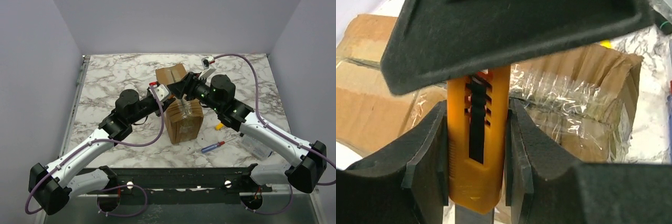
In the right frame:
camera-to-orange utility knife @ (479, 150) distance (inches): 5
